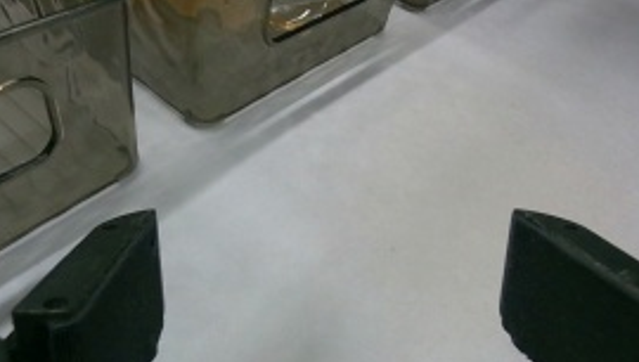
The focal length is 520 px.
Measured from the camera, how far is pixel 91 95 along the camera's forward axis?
0.530 feet

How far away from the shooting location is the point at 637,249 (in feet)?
0.750

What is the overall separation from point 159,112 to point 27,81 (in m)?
0.093

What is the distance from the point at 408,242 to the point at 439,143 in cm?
6.8

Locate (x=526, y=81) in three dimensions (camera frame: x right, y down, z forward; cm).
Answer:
(12.0, -5.7, 30.9)

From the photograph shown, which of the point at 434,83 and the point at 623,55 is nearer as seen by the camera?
the point at 434,83

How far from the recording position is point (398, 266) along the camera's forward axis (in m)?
0.197

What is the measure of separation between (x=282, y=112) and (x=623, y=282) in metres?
0.189

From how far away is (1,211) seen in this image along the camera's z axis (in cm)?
15.7

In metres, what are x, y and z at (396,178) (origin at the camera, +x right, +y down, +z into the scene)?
(0.034, -0.001, 0.231)

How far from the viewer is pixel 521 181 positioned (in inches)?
9.70

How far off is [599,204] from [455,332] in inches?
4.40

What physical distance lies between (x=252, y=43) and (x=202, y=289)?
10.4 cm

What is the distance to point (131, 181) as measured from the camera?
7.89 inches

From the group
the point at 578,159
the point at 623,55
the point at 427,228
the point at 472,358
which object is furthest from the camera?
the point at 623,55

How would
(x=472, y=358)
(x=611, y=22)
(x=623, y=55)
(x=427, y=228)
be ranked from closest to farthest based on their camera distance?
(x=472, y=358), (x=427, y=228), (x=623, y=55), (x=611, y=22)

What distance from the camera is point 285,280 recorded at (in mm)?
182

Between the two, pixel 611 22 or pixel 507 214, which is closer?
pixel 507 214

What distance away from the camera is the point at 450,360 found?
0.568ft

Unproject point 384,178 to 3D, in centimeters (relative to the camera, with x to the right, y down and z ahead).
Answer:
(2.8, -0.1, 22.9)

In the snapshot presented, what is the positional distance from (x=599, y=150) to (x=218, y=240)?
20.6cm

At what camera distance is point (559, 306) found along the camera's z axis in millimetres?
86
